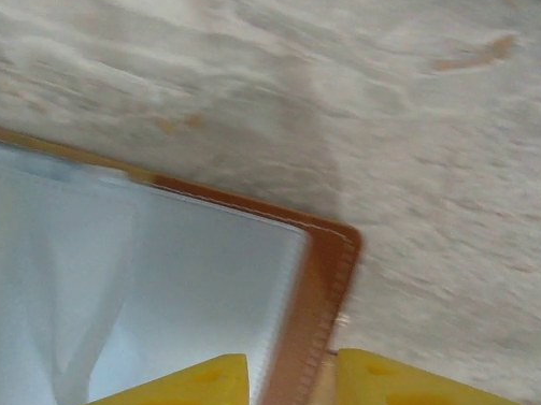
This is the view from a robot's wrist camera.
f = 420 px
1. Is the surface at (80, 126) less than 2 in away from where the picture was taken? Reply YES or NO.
NO.
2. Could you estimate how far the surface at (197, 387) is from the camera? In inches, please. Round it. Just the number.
3
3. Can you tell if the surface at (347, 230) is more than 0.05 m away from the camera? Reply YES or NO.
YES.
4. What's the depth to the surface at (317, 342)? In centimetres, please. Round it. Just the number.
13
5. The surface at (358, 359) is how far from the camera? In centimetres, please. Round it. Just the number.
8
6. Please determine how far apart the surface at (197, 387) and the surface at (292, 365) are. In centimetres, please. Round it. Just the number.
6
